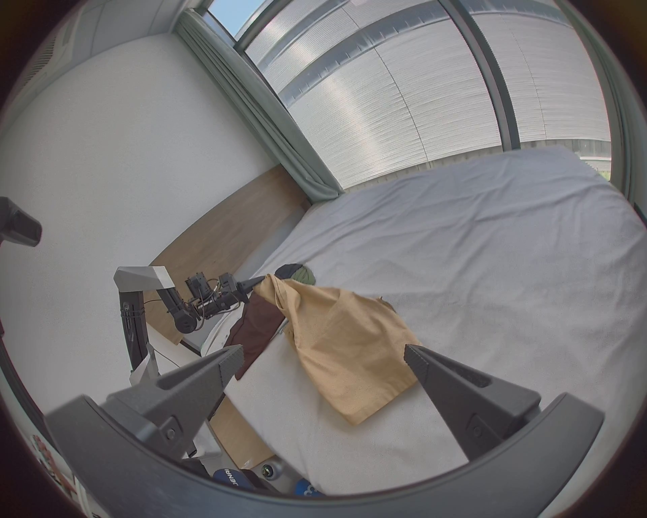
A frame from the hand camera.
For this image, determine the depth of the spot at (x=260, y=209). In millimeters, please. 1223 mm
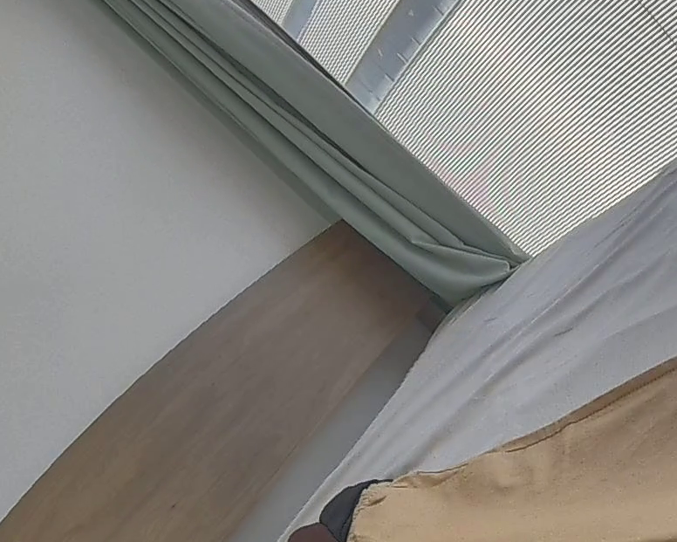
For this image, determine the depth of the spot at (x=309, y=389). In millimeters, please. 1165 mm
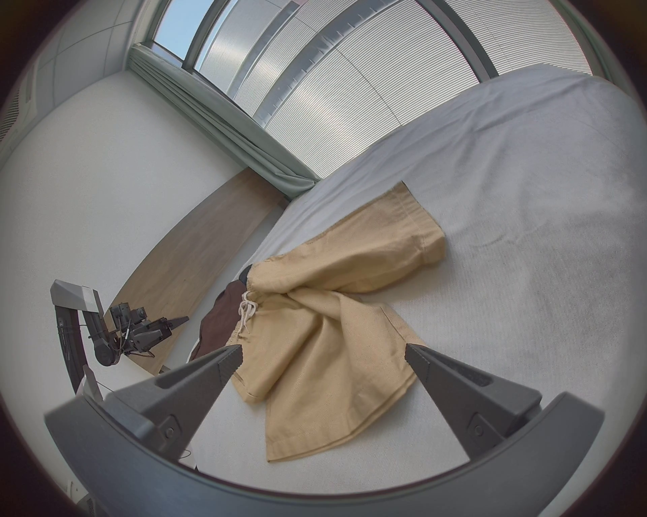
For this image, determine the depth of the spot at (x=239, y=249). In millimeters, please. 1068 mm
